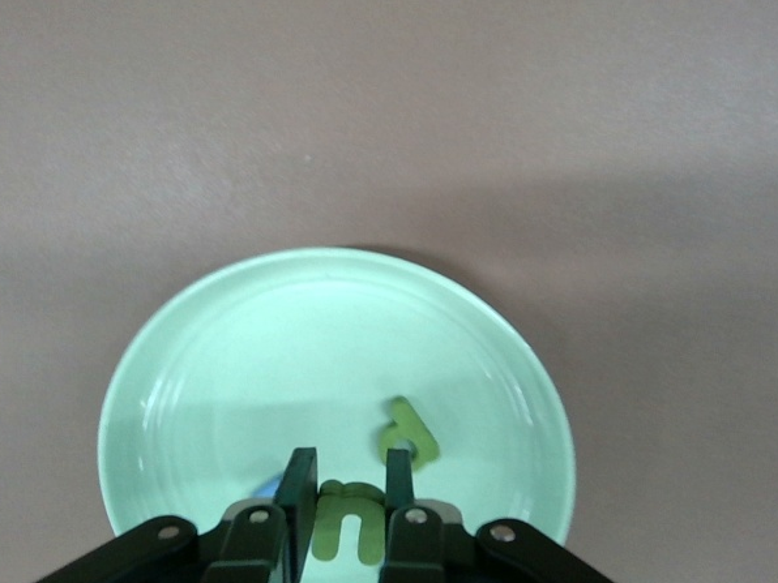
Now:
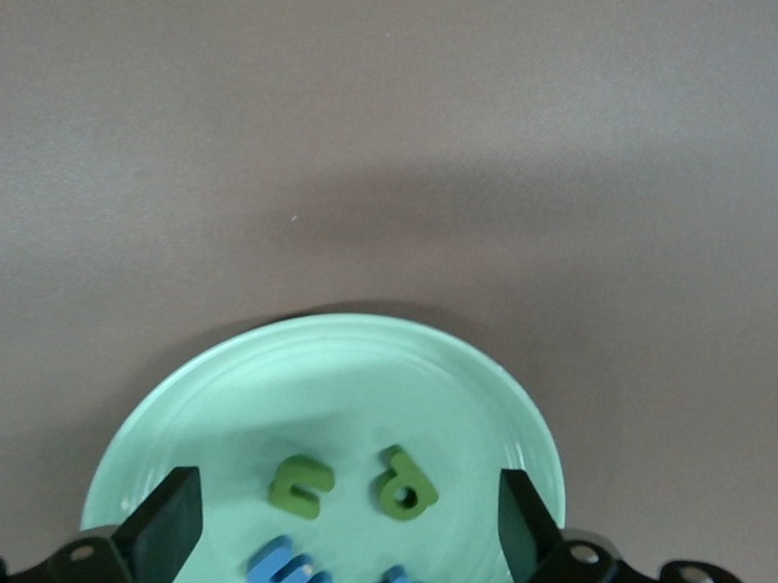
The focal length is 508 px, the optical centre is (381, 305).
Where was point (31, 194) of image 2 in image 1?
[85, 126]
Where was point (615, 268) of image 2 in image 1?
[659, 231]
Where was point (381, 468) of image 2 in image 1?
[384, 418]
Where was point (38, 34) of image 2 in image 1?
out of view
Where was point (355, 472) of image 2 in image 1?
[356, 418]
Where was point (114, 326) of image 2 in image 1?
[146, 251]
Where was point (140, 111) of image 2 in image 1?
[177, 51]
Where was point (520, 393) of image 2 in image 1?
[525, 351]
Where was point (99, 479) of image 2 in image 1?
[116, 384]
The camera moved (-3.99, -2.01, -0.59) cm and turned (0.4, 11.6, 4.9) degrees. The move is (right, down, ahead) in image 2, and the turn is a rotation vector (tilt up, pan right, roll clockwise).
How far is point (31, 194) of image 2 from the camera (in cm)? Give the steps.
Match in image 1: (85, 126)
Lens distortion: small
Without the rotation = (85, 126) rotated by (-0.4, -11.6, -4.9) degrees = (-90, 136)
Disparity in x = -90 - 31 = -121 px
Pixels from centre = -90 - 381 = -471 px
Depth = (focal length * move right - pixels from centre * move ahead) / disparity = (508 * (-3.99) - (-471) * (-0.59)) / (-121) = (-2026.92 - 277.89) / (-121) = -2304.81 / (-121) = 19.0 cm
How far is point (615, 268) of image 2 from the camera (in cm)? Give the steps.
Match in image 1: (659, 231)
Lens distortion: small
Without the rotation = (659, 231) rotated by (-0.4, -11.6, -4.9) degrees = (531, 223)
Disparity in x = 531 - 615 = -84 px
Pixels from centre = 531 - 381 = 150 px
Depth = (focal length * move right - pixels from centre * move ahead) / disparity = (508 * (-3.99) - 150 * (-0.59)) / (-84) = (-2026.92 - (-88.5)) / (-84) = -1938.42 / (-84) = 23.1 cm
